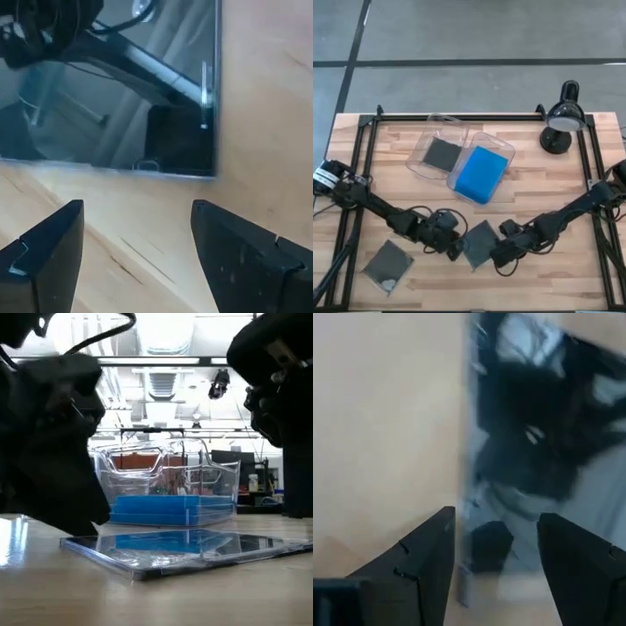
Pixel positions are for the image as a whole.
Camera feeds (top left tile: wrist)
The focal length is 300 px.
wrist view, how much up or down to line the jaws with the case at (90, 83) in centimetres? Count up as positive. +4.5
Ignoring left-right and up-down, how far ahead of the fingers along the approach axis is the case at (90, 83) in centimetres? 2.6
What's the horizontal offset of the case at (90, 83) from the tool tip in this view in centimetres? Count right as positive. -2.1
